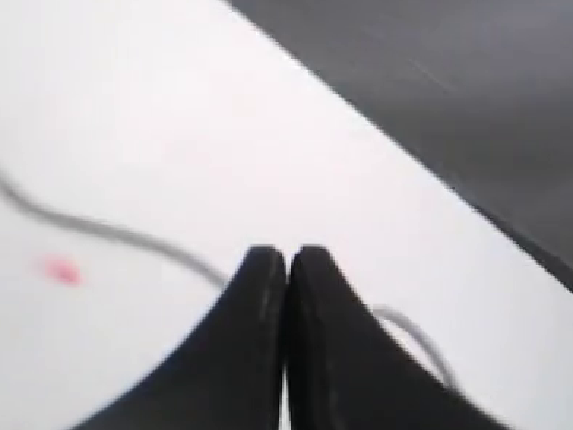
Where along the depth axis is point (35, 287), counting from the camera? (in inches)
18.6 in
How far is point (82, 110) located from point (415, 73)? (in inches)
33.3 in
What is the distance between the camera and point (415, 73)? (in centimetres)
126.8 cm
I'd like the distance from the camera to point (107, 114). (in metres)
0.543 m
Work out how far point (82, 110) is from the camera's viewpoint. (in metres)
0.536 m
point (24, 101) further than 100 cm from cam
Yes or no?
no
